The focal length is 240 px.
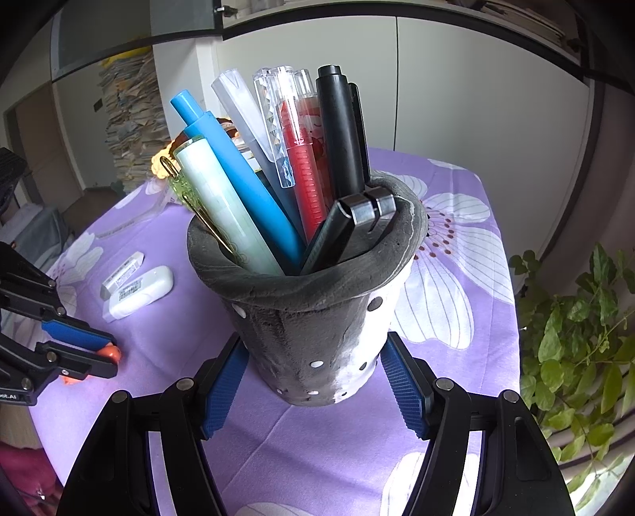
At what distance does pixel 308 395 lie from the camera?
0.097 metres

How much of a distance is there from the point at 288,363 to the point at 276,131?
0.237 feet

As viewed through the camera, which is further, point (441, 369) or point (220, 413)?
point (441, 369)

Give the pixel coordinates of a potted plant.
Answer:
(575, 337)

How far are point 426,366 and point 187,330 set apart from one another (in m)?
0.148

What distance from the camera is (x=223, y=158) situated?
0.062 meters

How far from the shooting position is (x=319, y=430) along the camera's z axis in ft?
0.344

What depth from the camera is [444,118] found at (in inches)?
16.89

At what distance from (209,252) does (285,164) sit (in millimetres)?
36

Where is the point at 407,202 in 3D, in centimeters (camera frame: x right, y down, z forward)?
(2.5, -1.9, 6.2)

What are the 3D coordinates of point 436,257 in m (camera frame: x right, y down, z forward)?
(0.102, -0.012, 0.188)

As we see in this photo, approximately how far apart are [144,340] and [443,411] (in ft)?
0.608

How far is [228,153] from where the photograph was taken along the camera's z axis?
6.2 cm

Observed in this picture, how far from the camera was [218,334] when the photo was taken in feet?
0.485

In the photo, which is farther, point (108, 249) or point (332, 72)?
point (108, 249)

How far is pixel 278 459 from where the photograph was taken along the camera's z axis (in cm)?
9.4

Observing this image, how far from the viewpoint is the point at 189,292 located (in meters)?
0.174

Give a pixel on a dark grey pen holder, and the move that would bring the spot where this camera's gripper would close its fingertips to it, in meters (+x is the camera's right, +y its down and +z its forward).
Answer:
[317,317], offset (-0.001, -0.027, -0.077)

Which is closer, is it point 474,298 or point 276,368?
point 276,368
